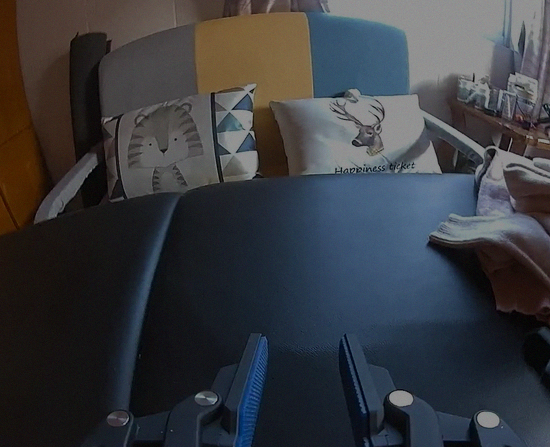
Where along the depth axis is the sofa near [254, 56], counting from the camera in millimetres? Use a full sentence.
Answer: The sofa near [254, 56] has a depth from the camera of 872 mm.
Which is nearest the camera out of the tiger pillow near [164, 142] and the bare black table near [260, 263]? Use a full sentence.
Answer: In the comparison between the tiger pillow near [164, 142] and the bare black table near [260, 263], the closer to the camera is the bare black table.
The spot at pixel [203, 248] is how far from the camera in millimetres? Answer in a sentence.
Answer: The camera's distance to the spot at pixel [203, 248] comes out to 384 mm.
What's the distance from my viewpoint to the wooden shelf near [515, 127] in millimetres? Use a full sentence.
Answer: The estimated depth of the wooden shelf near [515, 127] from the camera is 871 mm.
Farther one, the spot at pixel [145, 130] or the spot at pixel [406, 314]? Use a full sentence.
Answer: Of the spot at pixel [145, 130] and the spot at pixel [406, 314], the one farther from the camera is the spot at pixel [145, 130].
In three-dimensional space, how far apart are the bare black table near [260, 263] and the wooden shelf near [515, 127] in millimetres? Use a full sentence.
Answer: The vector from the bare black table near [260, 263] to the wooden shelf near [515, 127] has a length of 1197 mm.
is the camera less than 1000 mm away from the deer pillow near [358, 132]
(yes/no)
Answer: yes
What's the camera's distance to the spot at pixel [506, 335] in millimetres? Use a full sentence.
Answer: Measured from the camera, the spot at pixel [506, 335] is 225 mm away.
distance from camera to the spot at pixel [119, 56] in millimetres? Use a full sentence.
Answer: The camera sees the spot at pixel [119, 56] at a depth of 846 mm.
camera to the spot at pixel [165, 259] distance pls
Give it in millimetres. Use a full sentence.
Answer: Measured from the camera, the spot at pixel [165, 259] is 373 mm away.
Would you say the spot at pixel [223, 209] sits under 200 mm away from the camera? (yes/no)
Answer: no
